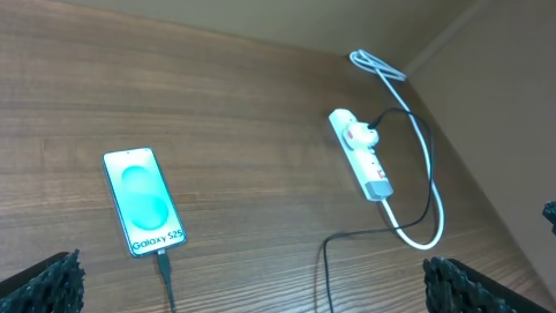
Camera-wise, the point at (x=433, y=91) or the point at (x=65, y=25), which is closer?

The point at (x=65, y=25)

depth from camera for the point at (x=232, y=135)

Approx. 24.6in

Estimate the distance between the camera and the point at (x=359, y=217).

Approx. 26.5in

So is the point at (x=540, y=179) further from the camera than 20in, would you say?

Yes

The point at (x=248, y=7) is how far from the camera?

Approx. 29.4in

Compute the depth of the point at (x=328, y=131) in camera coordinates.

Approx. 30.3in

